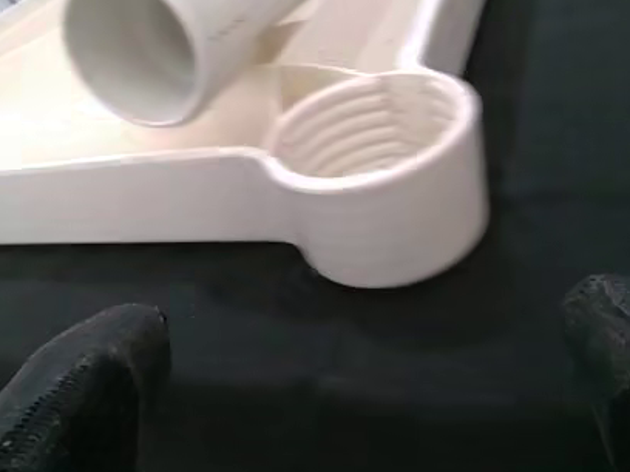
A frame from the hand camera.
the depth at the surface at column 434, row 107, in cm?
approximately 17 centimetres
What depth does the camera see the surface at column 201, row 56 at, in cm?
approximately 19 centimetres
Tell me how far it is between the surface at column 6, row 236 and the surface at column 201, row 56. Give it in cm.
approximately 12 centimetres
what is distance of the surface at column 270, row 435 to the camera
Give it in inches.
approximately 6 inches
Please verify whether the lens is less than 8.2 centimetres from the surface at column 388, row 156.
no
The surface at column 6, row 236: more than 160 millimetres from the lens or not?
yes
